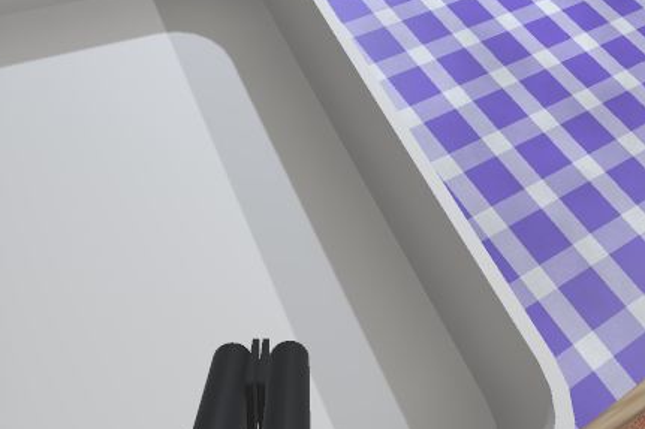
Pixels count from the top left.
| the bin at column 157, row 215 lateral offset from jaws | 5 centimeters to the left |
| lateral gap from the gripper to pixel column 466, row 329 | 7 centimeters to the right |
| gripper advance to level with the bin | 14 centimeters |
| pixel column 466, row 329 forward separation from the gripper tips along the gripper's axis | 10 centimeters |
